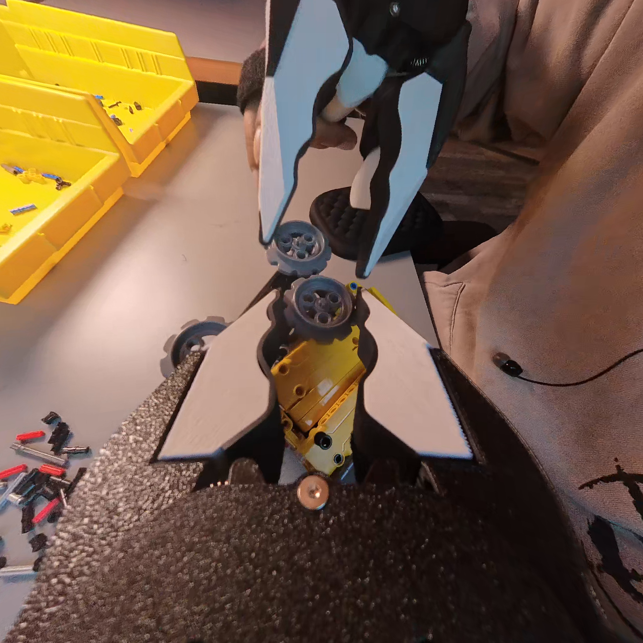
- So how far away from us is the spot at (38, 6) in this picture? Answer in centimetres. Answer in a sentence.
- The spot at (38, 6) sits about 38.9 cm away.
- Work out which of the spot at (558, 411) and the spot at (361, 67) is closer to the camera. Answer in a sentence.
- The spot at (361, 67) is nearer.
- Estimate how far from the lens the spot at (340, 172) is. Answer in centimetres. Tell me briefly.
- Maybe 44.2 cm.
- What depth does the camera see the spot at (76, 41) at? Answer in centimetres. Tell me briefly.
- Roughly 41.3 cm from the viewpoint.
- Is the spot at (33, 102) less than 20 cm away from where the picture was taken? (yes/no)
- no
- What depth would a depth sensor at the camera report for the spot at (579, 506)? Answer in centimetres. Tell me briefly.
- 19.5 cm.
